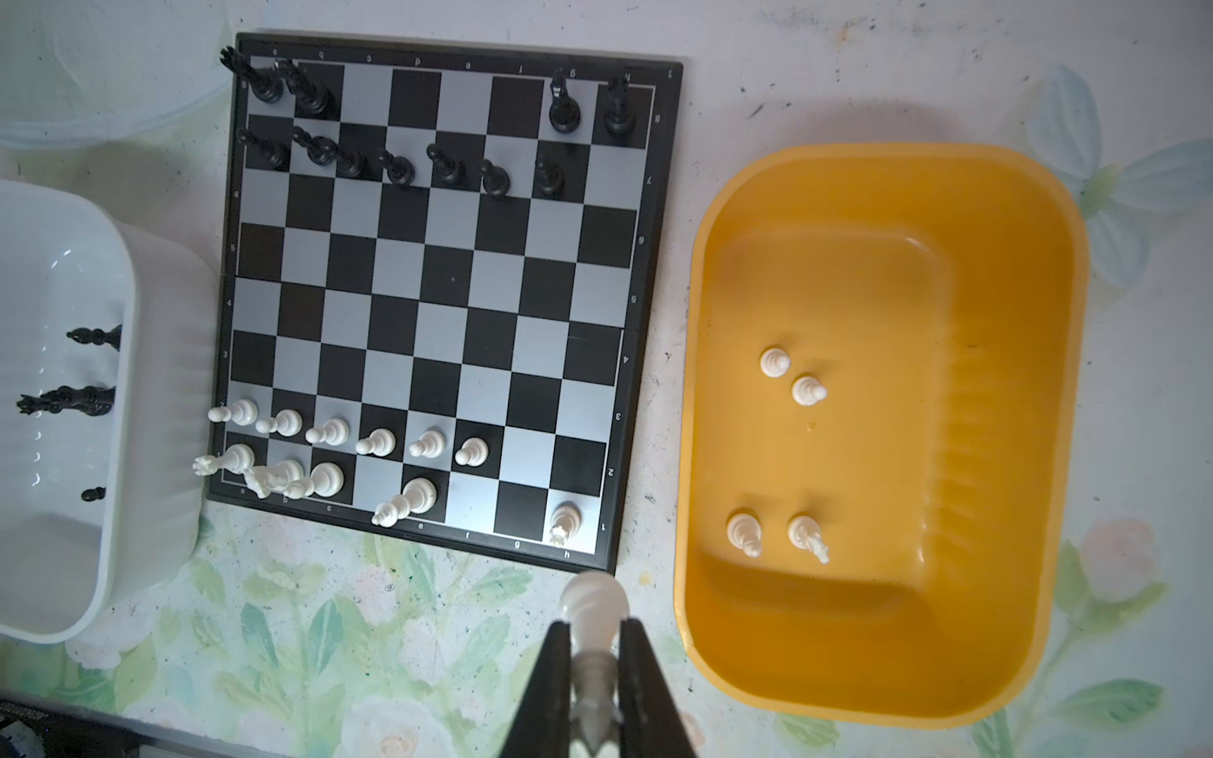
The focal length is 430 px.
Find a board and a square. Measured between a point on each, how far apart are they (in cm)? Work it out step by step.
Board: at (423, 306), depth ≈ 26.3 cm
Square: at (532, 412), depth ≈ 25.9 cm
Difference across the image ≈ 9.2 cm
Depth difference = 26.3 - 25.9 = 0.4 cm
Straight-line distance = sqrt(difference across the image^2 + depth difference^2) = sqrt(9.2^2 + 0.4^2) = 9.2 cm
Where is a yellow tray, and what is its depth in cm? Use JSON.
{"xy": [899, 261], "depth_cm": 24.3}
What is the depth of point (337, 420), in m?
0.270
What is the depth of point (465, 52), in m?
0.253
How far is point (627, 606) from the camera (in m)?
0.118
